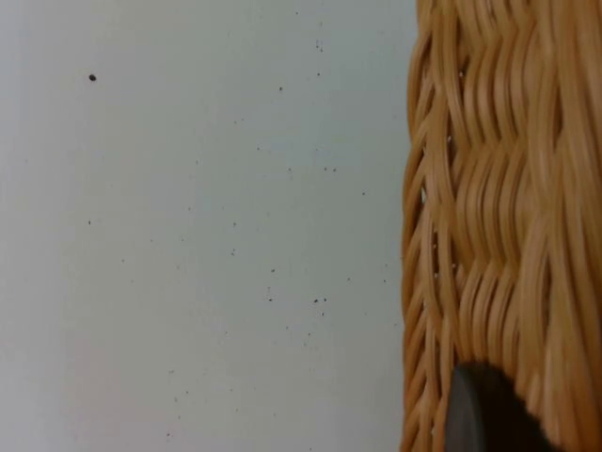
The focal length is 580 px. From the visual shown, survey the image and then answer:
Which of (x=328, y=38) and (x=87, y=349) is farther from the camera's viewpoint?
(x=328, y=38)

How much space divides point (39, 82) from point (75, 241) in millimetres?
57

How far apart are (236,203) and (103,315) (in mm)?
66

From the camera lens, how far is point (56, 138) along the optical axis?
20.6 cm

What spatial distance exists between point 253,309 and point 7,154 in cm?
10.7

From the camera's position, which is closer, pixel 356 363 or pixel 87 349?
pixel 87 349

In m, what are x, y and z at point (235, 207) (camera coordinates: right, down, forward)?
(-0.028, -0.012, 0.234)

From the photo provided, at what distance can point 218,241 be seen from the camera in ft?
0.76

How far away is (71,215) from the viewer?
8.21 inches

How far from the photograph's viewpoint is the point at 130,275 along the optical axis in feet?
0.71

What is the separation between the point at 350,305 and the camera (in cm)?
25.6

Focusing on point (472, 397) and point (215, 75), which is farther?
point (215, 75)

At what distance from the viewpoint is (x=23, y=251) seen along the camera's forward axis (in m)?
0.20

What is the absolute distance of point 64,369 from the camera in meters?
0.21

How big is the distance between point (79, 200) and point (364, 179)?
11.9 centimetres

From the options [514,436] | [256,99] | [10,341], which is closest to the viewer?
[514,436]

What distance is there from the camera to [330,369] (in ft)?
0.83

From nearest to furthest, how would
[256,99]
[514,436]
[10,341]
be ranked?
[514,436]
[10,341]
[256,99]

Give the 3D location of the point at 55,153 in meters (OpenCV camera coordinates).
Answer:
(-0.088, -0.029, 0.206)

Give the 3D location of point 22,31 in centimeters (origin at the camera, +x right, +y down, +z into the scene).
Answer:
(-9.7, -7.1, 20.1)

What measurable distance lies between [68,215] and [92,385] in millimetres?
63

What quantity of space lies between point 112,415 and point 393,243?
0.14 m

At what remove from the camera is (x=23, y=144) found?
20.2 cm
